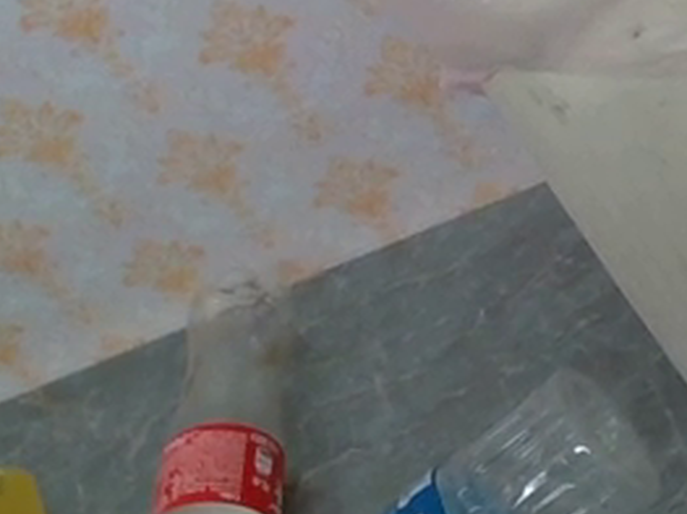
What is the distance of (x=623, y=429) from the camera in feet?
1.39

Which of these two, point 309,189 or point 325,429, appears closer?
point 325,429

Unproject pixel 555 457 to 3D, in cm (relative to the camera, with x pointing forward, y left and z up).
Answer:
(40.5, -8.3, -7.9)

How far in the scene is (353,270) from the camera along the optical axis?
26.12 inches

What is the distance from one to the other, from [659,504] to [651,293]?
0.396 ft

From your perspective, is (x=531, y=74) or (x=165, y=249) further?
(x=165, y=249)

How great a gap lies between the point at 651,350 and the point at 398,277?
18.5cm

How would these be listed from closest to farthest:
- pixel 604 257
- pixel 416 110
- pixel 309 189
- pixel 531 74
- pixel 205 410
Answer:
pixel 531 74
pixel 604 257
pixel 205 410
pixel 416 110
pixel 309 189

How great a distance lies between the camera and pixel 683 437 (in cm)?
46.0

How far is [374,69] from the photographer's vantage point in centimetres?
59.4

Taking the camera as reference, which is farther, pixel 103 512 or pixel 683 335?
pixel 103 512

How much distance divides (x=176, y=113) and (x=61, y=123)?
6.6 centimetres

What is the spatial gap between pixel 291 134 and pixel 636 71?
0.38 metres

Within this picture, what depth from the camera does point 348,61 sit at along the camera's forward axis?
59.0cm

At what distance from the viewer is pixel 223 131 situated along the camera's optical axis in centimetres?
62.9

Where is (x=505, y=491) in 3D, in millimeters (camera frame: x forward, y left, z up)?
(417, -65, -94)

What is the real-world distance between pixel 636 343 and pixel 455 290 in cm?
12.7

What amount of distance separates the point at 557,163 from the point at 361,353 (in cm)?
29.4

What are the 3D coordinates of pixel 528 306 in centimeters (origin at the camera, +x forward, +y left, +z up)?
(56.3, -10.2, -2.8)

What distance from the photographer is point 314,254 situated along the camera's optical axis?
68.6 centimetres

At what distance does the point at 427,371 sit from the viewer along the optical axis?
1.882 ft

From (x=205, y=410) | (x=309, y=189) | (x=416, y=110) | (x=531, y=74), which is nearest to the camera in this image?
(x=531, y=74)

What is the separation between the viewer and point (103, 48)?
594 mm
